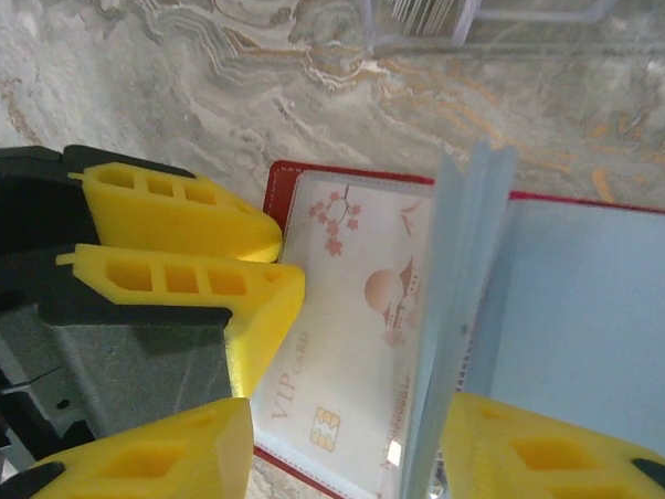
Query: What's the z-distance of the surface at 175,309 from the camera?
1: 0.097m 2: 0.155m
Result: 1: 0.097m
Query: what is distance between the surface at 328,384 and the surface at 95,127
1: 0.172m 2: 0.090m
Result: 1: 0.172m
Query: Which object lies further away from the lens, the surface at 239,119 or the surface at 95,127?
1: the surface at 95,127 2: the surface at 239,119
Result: 1: the surface at 95,127
